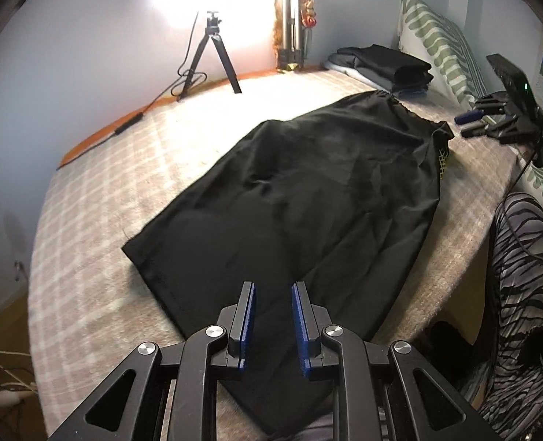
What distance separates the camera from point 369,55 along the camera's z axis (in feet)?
1.490

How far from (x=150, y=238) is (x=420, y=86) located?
71.7cm

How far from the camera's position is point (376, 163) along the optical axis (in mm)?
258

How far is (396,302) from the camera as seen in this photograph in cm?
16.0

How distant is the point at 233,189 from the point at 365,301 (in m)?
0.162

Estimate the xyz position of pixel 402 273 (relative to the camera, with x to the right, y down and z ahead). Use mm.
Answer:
(113, 44, 168)

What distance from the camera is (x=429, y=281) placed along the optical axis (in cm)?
16.8

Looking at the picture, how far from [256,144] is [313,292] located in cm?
18.1

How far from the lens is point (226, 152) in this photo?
0.266 metres

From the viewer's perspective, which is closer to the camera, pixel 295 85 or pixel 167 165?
pixel 167 165

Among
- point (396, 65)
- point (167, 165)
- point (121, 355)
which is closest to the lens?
point (121, 355)

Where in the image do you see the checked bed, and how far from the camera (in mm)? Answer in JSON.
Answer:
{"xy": [95, 221], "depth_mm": 224}

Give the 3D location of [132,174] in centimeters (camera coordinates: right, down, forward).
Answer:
(-19.6, -6.6, 27.0)

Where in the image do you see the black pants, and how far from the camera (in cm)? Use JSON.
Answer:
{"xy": [315, 191], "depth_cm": 22.8}

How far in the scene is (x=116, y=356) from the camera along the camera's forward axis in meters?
0.133

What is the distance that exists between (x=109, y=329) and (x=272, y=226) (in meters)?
0.183

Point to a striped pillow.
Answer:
[440, 48]

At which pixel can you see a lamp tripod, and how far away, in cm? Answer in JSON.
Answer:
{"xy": [225, 57], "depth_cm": 37.5}

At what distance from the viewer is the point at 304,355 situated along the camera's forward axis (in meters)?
0.070

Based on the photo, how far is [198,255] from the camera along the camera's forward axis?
181 mm

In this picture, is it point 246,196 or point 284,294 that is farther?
point 246,196
